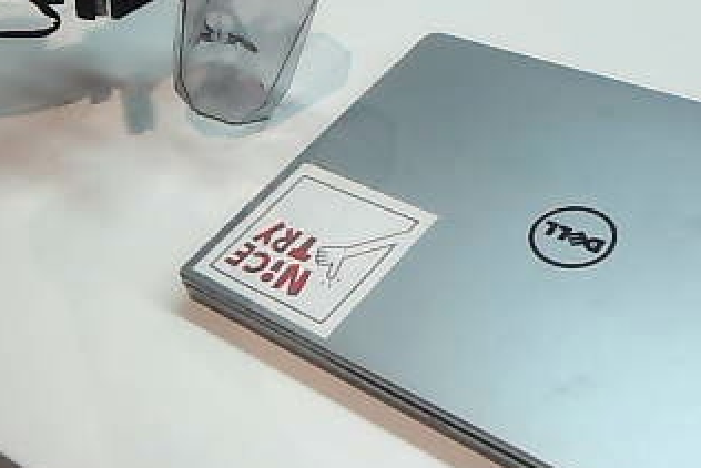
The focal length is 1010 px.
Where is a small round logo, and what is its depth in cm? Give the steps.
Position in the image: (575, 236)
Edges: (529, 237), (615, 237)
Apparent size = 615 − 529 = 86 px
Physical size ≈ 3.9 cm
Distance = focal length × physical size ÷ apparent size = 1010 × 3.9 ÷ 86 = 45.8 cm
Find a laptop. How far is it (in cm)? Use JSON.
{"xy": [699, 316], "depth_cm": 43.1}
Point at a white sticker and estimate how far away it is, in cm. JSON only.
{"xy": [324, 236], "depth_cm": 50.9}
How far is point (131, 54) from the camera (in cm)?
70.0
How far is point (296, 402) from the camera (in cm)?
46.6
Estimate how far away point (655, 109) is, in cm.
52.4
